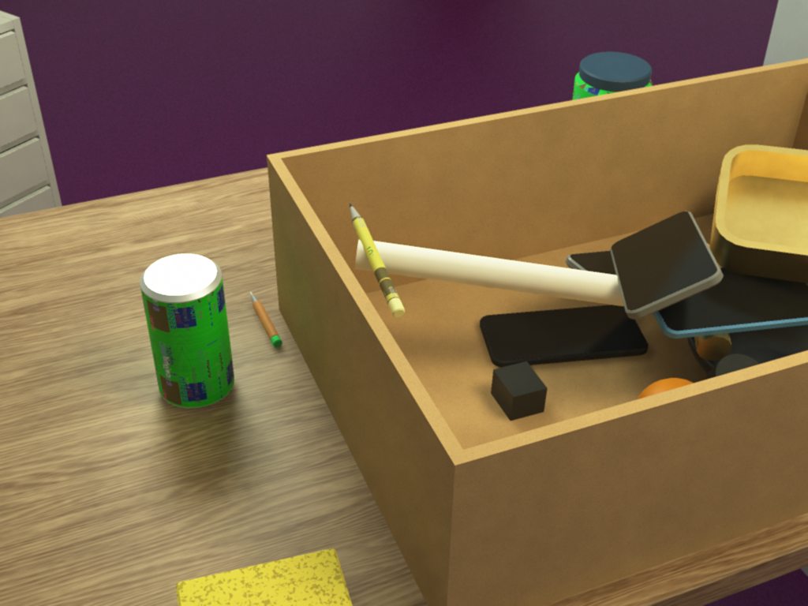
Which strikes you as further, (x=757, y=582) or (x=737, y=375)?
(x=757, y=582)

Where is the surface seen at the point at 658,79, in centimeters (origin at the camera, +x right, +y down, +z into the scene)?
(78.2, -68.7, 311.2)

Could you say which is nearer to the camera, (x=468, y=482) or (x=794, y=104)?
(x=468, y=482)

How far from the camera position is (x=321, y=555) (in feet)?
2.310

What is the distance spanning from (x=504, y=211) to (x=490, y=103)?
2017mm

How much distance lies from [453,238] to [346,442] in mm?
264

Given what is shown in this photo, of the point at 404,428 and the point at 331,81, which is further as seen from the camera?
the point at 331,81

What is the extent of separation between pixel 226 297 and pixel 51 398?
19.9cm

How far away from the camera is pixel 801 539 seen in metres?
0.767

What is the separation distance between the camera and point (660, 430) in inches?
25.59

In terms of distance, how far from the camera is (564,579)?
70.9 cm

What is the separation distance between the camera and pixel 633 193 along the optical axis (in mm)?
1068

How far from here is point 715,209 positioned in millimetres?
874

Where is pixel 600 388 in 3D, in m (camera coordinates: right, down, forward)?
(0.174, 0.076, 0.897)

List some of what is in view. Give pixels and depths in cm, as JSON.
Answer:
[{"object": "pen", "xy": [377, 264], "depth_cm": 81.5}, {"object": "block", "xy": [518, 390], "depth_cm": 85.2}]

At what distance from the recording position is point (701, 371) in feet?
3.010

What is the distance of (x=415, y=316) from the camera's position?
0.978 meters

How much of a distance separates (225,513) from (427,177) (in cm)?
36.6
